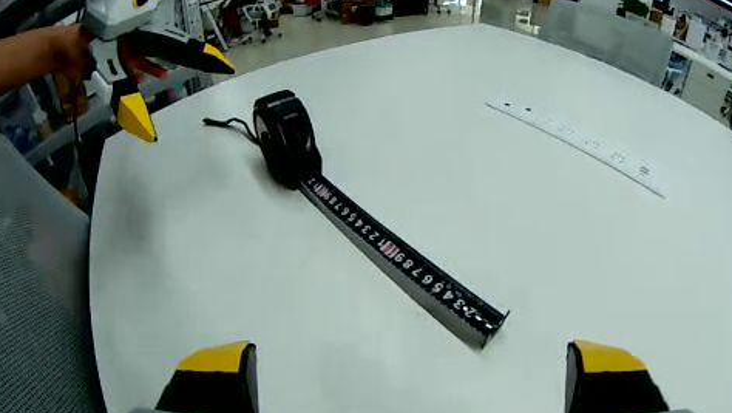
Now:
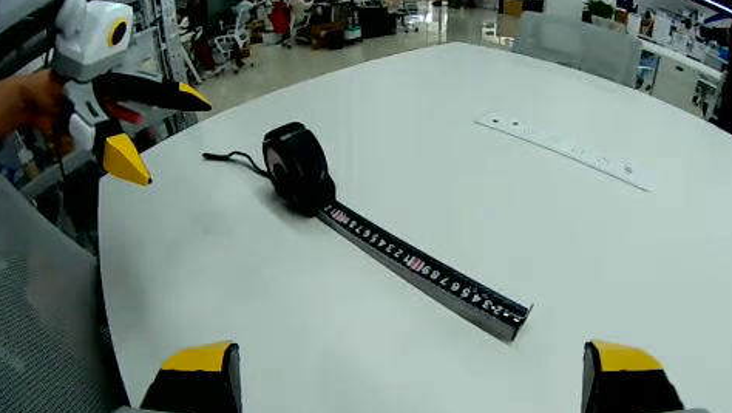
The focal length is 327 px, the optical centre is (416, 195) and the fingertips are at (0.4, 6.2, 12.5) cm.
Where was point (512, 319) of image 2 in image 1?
[484, 324]
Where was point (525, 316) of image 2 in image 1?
[500, 323]
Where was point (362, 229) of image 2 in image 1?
[341, 207]
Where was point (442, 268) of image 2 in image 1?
[416, 257]
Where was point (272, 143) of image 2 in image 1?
[260, 110]
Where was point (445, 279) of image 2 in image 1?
[418, 269]
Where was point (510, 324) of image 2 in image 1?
[481, 330]
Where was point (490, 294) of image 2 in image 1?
[464, 293]
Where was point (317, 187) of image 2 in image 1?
[301, 159]
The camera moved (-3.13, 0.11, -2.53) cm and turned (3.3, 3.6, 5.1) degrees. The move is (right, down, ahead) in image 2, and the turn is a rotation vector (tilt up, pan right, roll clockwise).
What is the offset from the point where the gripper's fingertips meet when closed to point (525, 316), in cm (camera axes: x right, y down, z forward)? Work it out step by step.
Same point in image 1: (500, 323)
Lens distortion: too large to triangulate
Depth by eye ≈ 22.4 cm
Right of the camera ≈ 8.2 cm
Down from the camera ≈ 9.0 cm
From the fingertips = (right, down, depth) − fingertips = (8.2, 9.0, 22.4) − (0.4, 6.2, 12.5) = (7.8, 2.8, 9.9) cm
Between the fingers? no
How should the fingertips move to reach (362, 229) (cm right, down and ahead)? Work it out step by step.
Same point in image 1: (341, 207)
Lens distortion: small
Without the rotation = (341, 207) rotated by (-3.3, -3.6, -5.1) degrees = (321, 234)
Parallax in x = 321 − 362 = -41 px
Pixels from centre = 321 − 416 = -95 px
Depth = (focal length × move right − pixels from centre × move ahead) / parallax = (327 × (-3.13) − (-95) × (-2.53)) / (-41) = (-1023.51 − 240.35) / (-41) = -1263.86 / (-41) = 30.8 cm
Right of the camera = (x − centre x) × depth / focal length = (362 − 416) × 30.8 / 327 = -5.1 cm
Down from the camera = (y − centre y) × depth / focal length = (229 − 195) × 30.8 / 327 = 3.2 cm
From the fingertips = (right, down, depth) − fingertips = (-5.1, 3.2, 30.8) − (0.4, 6.2, 12.5) = (-5.5, -3.0, 18.3) cm
Between the fingers? no
